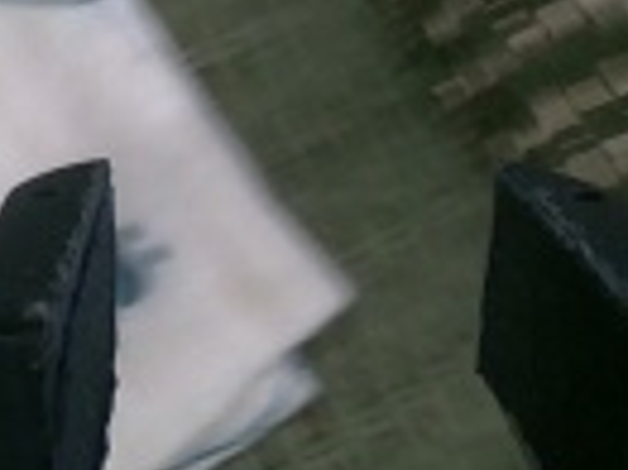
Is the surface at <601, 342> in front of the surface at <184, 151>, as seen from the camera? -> yep
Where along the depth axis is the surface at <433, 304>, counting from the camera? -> 21.5 centimeters
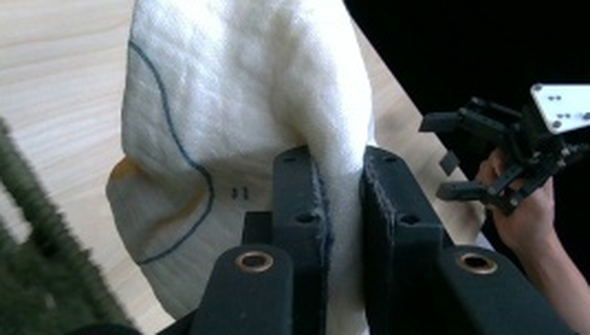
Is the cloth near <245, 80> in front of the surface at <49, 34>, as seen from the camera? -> yep
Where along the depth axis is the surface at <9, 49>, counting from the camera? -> 29.2 centimeters
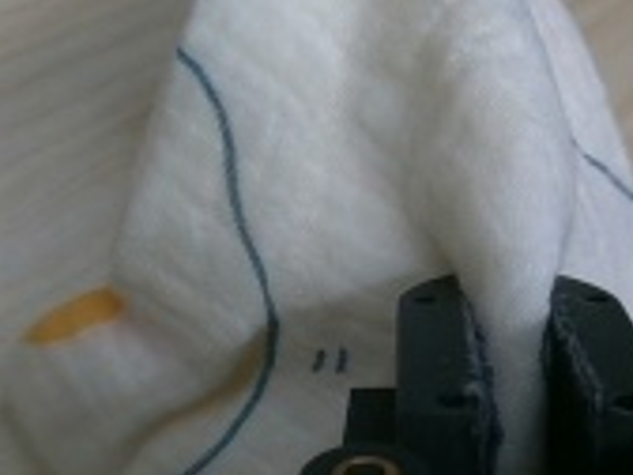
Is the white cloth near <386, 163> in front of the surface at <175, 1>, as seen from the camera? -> yep
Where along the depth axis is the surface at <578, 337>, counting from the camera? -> 8.5 centimeters
